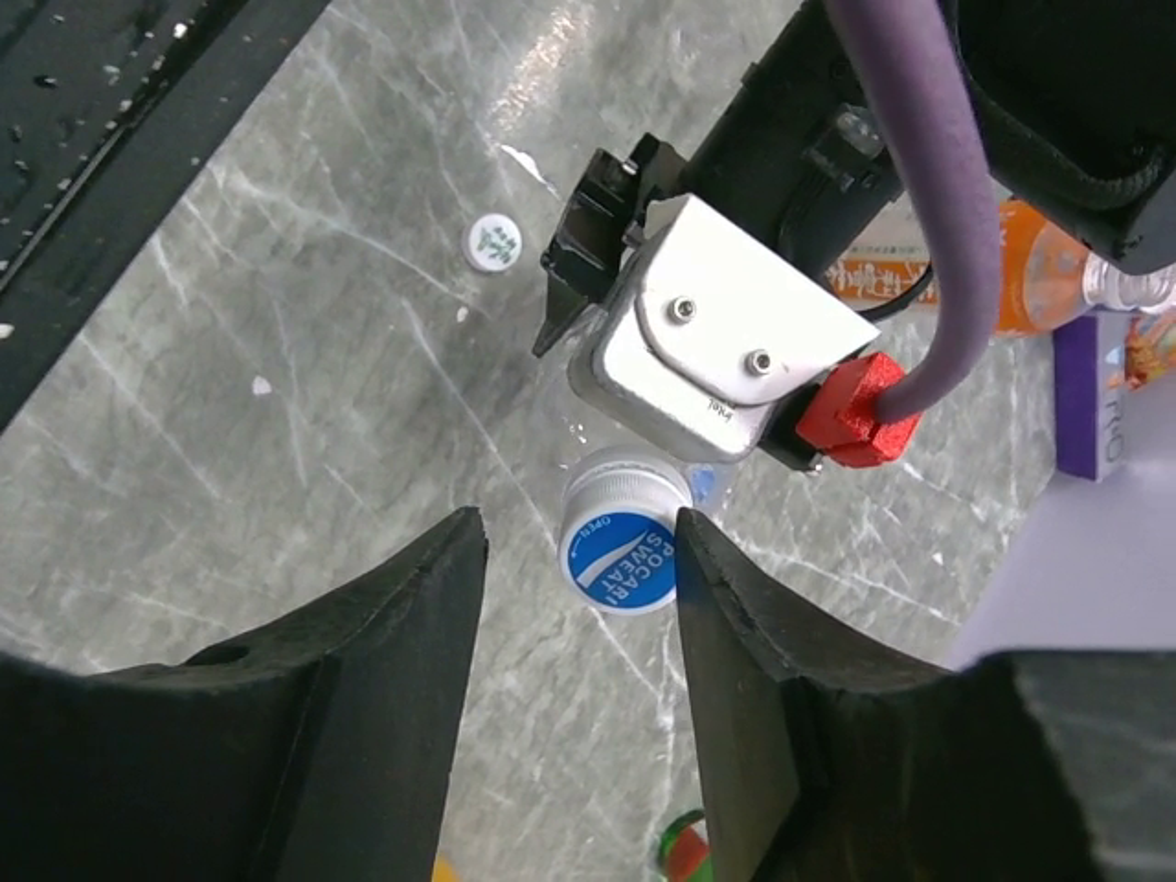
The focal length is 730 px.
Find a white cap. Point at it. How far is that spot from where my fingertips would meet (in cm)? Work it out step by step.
Where the fingertips would meet: pixel (575, 526), depth ≈ 14.9 cm
White cap: pixel (627, 495), depth ≈ 15.5 cm
Forward = object depth − fingertip depth = 15.5 − 14.9 = 0.6 cm
Right of the fingertips ≈ 1.1 cm
Down from the fingertips ≈ -0.6 cm
Distance = √(forward² + right² + down²) = √(0.6² + 1.1² + (-0.6)²) = 1.4 cm
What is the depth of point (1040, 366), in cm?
65.2
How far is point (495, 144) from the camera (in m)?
0.375
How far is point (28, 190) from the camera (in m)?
0.290
